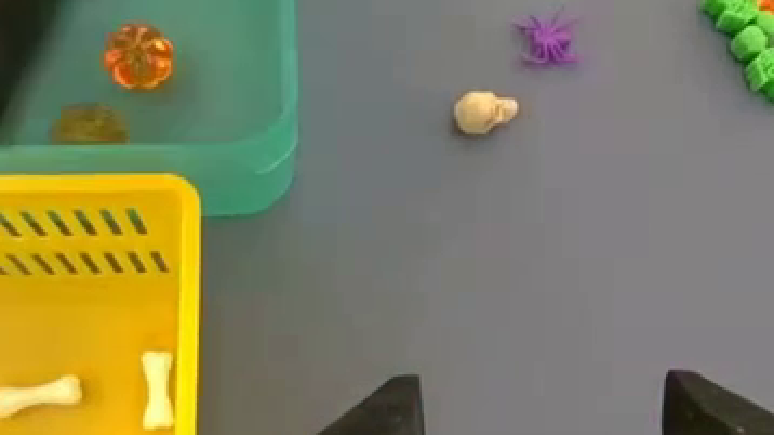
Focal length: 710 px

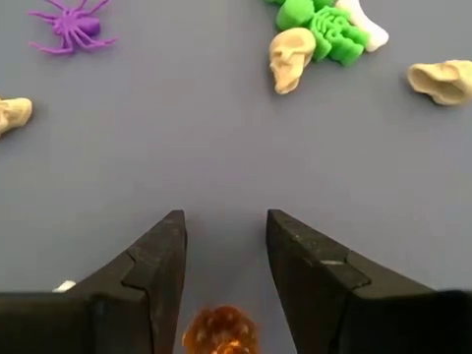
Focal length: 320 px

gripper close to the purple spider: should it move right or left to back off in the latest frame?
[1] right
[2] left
[1]
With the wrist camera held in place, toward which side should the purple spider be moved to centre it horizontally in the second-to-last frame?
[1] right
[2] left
[2]
